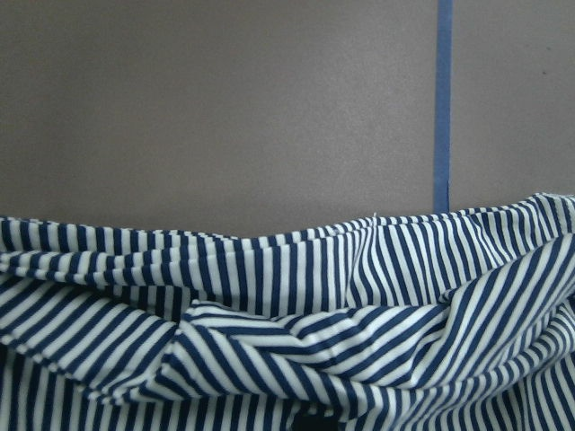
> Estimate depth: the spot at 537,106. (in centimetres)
25.3
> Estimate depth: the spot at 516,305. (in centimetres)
18.1
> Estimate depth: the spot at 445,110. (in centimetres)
23.4
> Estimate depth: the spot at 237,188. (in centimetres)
18.9
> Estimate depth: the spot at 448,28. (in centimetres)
25.1
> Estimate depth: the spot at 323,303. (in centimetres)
17.3
